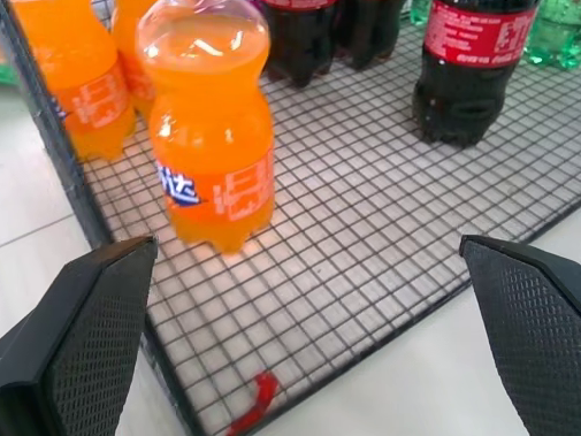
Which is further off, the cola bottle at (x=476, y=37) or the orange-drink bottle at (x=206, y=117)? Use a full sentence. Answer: Comparing the orange-drink bottle at (x=206, y=117) and the cola bottle at (x=476, y=37), the more distant object is the cola bottle.
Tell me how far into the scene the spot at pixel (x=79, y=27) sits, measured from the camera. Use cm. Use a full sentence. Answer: The spot at pixel (x=79, y=27) lies at roughly 24.9 cm from the camera.
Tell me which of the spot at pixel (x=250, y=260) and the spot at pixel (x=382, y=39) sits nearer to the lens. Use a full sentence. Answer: Weighing the spot at pixel (x=250, y=260) against the spot at pixel (x=382, y=39) for camera distance, the nearer is the spot at pixel (x=250, y=260).
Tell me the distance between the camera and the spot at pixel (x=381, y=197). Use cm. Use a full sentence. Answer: The estimated depth of the spot at pixel (x=381, y=197) from the camera is 29.4 cm.
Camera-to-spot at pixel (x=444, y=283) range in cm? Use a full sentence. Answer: The spot at pixel (x=444, y=283) is at a depth of 25.0 cm.
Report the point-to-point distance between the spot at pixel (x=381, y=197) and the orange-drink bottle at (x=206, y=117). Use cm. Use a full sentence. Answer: The Euclidean distance from the spot at pixel (x=381, y=197) to the orange-drink bottle at (x=206, y=117) measures 14.0 cm.
